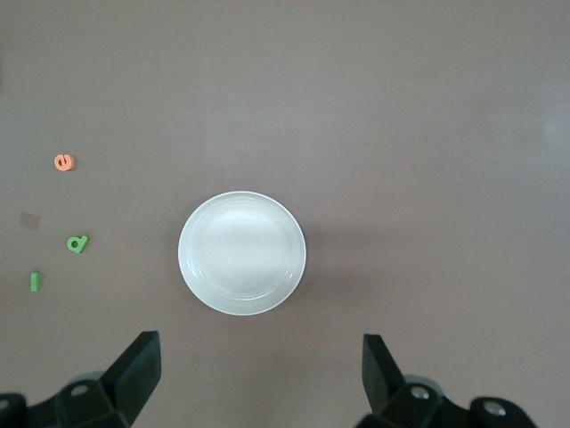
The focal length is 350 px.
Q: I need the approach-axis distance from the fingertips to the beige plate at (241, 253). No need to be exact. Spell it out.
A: Thirty-nine centimetres.
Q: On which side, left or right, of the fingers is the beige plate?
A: Left.
